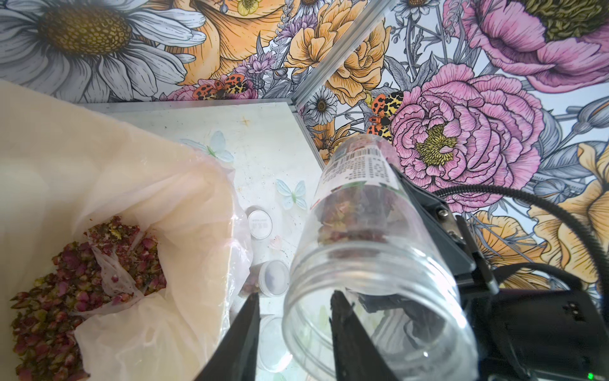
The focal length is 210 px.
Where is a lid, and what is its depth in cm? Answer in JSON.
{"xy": [258, 218], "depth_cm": 50.2}
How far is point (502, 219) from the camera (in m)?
0.523
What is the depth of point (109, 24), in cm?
32.0
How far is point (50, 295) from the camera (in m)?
0.269
